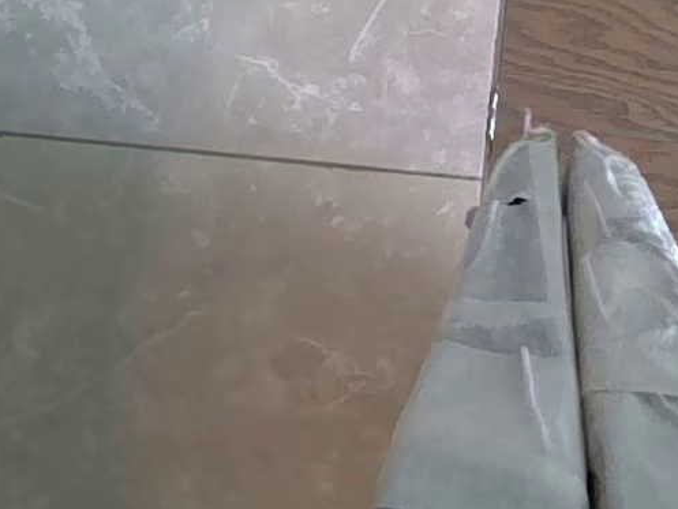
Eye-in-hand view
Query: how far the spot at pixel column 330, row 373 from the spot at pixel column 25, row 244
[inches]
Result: ~9.2 in
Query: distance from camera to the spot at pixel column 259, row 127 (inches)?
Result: Roughly 24.7 in.
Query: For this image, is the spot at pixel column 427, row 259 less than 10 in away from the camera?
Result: no
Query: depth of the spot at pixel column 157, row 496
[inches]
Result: I'd say 24.5 in.
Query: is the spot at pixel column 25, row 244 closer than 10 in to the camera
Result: no
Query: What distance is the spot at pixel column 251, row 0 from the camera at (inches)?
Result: Maybe 25.1 in.
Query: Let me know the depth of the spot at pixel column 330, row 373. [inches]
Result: Roughly 24.0 in.
